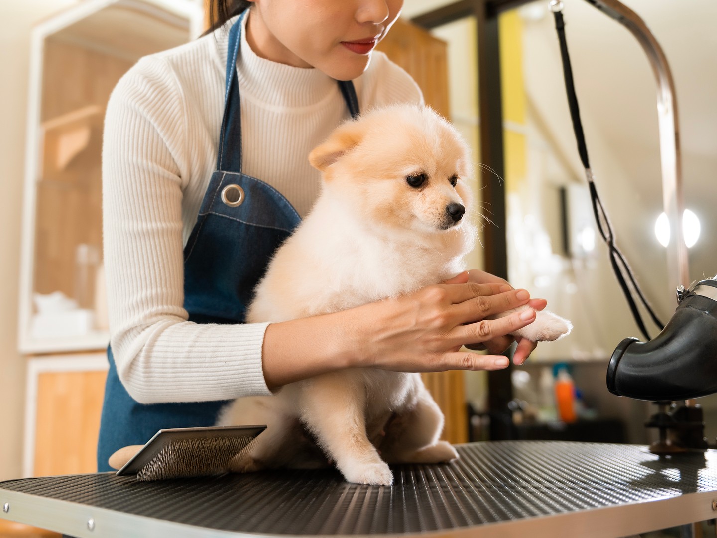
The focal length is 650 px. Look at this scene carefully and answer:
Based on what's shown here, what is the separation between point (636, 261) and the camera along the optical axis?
3.03 meters

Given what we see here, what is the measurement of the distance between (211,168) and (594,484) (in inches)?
28.8

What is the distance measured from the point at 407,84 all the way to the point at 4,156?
2169 mm

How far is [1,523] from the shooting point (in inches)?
70.1

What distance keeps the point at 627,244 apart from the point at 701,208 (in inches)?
18.1

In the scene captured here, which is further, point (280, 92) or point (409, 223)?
point (280, 92)

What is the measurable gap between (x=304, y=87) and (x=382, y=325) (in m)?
0.53

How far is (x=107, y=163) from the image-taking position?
3.25 ft

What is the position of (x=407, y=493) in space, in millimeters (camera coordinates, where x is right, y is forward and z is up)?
(55, 736, -253)

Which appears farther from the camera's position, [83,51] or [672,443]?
[83,51]

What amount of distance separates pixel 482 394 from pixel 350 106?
2.08m

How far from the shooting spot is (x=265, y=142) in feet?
3.70

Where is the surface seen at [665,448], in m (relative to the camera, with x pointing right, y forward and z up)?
(0.53, 1.12, -0.31)

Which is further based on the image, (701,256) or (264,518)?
(701,256)

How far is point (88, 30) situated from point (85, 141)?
451 millimetres

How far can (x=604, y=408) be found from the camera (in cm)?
342

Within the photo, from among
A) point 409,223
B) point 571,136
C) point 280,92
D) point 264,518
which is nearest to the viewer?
point 264,518

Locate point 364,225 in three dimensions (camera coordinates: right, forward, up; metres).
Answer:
(0.01, 0.91, 0.06)

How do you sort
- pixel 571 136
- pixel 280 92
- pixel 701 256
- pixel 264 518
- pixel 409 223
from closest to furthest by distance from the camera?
pixel 264 518 → pixel 409 223 → pixel 280 92 → pixel 701 256 → pixel 571 136

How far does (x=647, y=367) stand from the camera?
0.77 meters

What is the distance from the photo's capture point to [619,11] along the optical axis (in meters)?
1.17

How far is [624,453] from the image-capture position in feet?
3.77

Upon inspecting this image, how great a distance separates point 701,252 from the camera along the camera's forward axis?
8.36ft
